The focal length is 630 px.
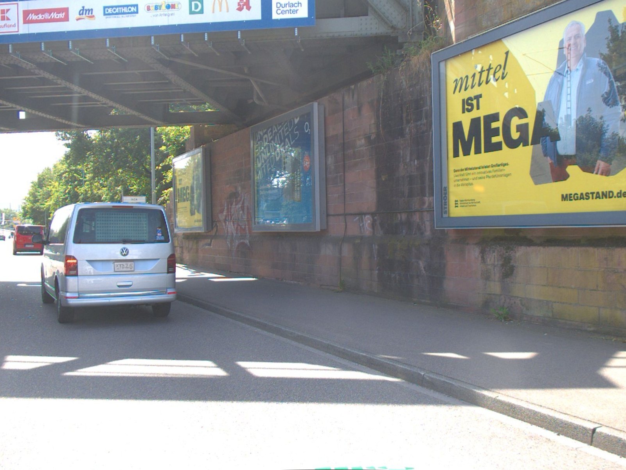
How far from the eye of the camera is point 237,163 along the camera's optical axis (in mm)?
19071

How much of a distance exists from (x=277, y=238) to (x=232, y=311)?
18.2ft

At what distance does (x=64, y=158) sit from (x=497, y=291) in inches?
1569

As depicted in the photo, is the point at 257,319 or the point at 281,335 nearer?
the point at 281,335

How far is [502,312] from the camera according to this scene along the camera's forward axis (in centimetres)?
954

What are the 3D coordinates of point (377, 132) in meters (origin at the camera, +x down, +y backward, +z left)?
(-1.94, -12.55, -1.29)

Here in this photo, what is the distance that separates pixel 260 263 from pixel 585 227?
35.3ft

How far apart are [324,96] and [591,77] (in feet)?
33.1

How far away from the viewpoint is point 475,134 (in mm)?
9816

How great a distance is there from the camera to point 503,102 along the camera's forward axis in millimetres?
9173

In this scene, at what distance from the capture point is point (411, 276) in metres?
11.6

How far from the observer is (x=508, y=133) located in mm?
9123

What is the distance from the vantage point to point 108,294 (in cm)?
983

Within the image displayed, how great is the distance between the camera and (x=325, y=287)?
1419 cm

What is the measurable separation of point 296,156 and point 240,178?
3370 mm

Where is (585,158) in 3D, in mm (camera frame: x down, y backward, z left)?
(-936, -8026, -3506)

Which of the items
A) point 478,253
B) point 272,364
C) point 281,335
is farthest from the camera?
point 478,253

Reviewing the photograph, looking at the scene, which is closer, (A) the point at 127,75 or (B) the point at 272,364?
(B) the point at 272,364

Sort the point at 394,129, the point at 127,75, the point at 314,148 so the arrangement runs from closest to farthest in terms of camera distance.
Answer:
the point at 394,129, the point at 314,148, the point at 127,75

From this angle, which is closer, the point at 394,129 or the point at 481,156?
the point at 481,156

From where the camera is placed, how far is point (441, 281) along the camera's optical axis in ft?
35.4

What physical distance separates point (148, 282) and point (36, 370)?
10.4ft

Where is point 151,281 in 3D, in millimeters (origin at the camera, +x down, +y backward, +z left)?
(710, -10123, 2566)
